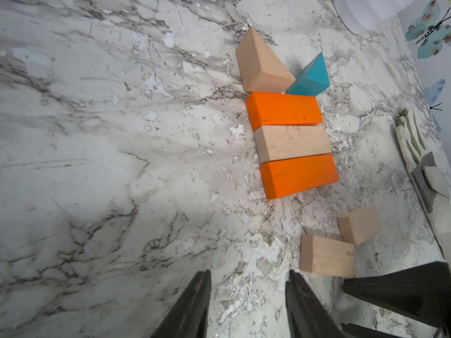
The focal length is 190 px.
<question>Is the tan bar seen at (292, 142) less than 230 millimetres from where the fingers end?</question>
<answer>Yes.</answer>
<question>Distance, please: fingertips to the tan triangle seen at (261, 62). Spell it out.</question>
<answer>One hundred forty-seven millimetres.</answer>
